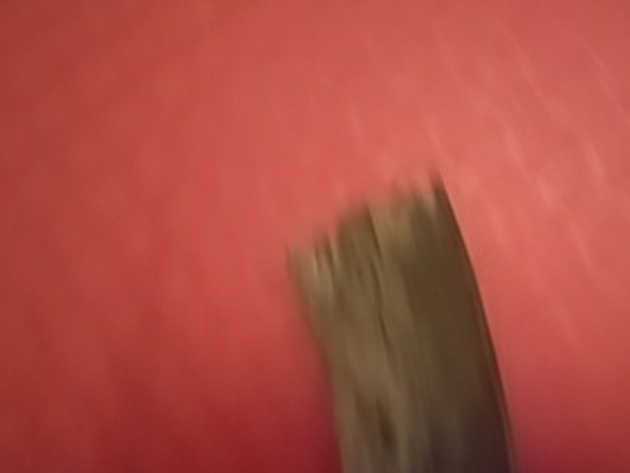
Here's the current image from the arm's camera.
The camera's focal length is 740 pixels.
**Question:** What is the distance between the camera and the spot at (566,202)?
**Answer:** roughly 4.1 inches

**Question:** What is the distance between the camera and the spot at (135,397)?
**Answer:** roughly 4.4 inches

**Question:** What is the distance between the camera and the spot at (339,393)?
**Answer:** roughly 4.2 inches

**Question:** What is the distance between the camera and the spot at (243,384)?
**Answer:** roughly 4.3 inches

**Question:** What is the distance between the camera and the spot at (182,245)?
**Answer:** roughly 4.5 inches

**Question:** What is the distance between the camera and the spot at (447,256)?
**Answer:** roughly 4.2 inches

